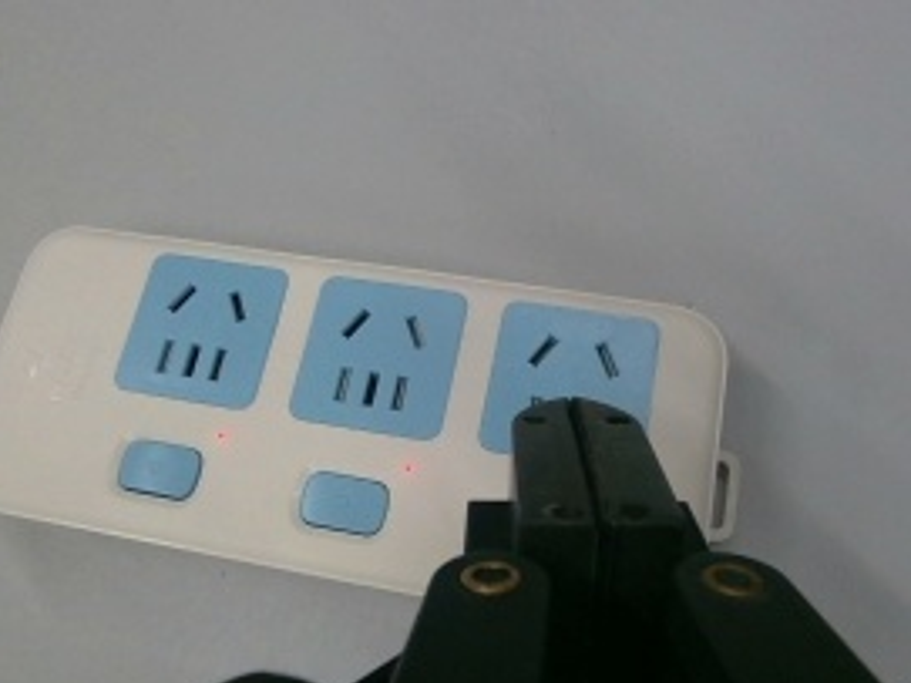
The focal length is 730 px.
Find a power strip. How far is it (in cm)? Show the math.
Pixel: (243, 405)
Opposite edges: (329, 578), (371, 268)
Size in the image = sqrt((371 - 329)**2 + (578 - 268)**2) = 313 px
Physical size ~ 6.8 cm
Depth = focal length * physical size / size in the image = 730 * 6.8 / 313 = 15.9 cm
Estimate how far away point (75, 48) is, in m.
0.229
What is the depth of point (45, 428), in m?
0.161
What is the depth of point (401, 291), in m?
0.162
